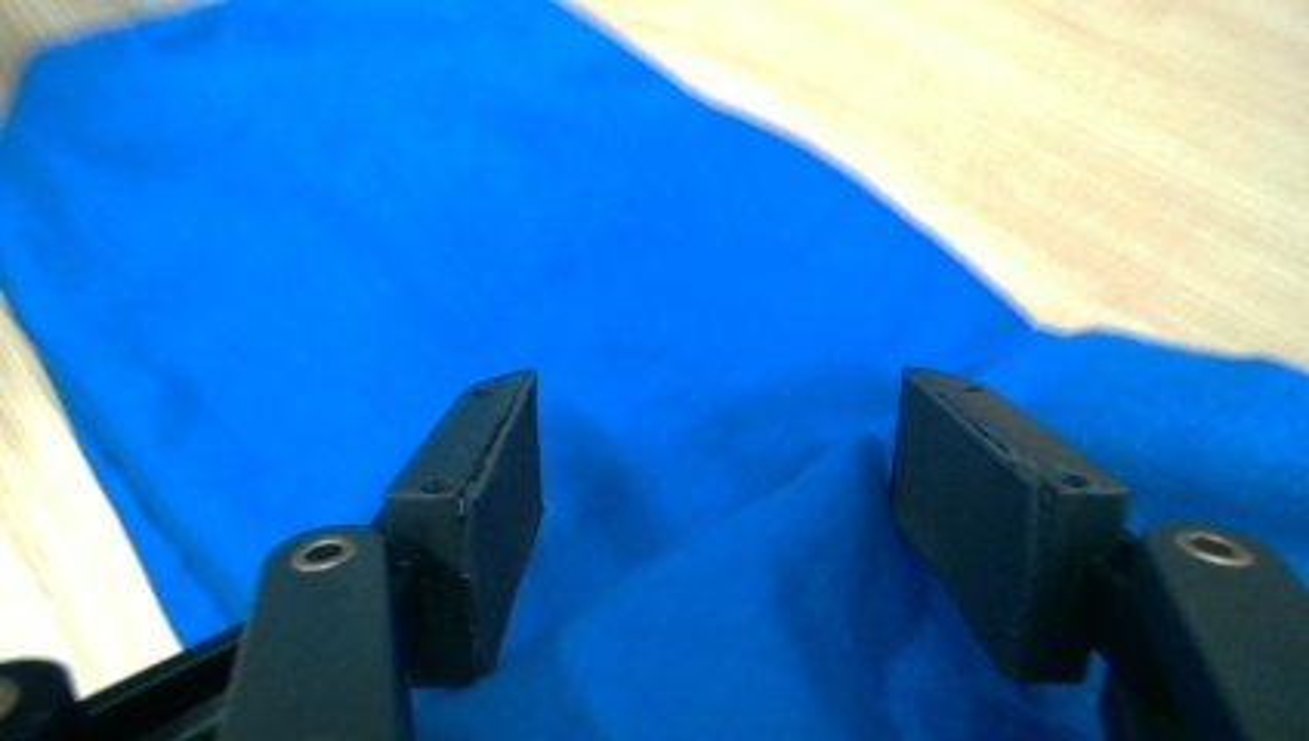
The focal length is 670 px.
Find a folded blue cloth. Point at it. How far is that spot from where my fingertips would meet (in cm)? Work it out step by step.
Where the fingertips would meet: at (705, 421), depth: about 11.2 cm
Folded blue cloth: at (464, 263), depth: about 12.5 cm
Ahead = object depth - fingertip depth = 12.5 - 11.2 = 1.3 cm
Right of the fingertips: about -4.4 cm
Down from the fingertips: about -2.9 cm
Total distance = sqrt(ahead^2 + right^2 + down^2) = sqrt(1.3^2 + (-4.4)^2 + (-2.9)^2) = 5.4 cm
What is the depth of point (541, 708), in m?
0.08
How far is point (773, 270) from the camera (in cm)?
12.1
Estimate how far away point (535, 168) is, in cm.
13.9
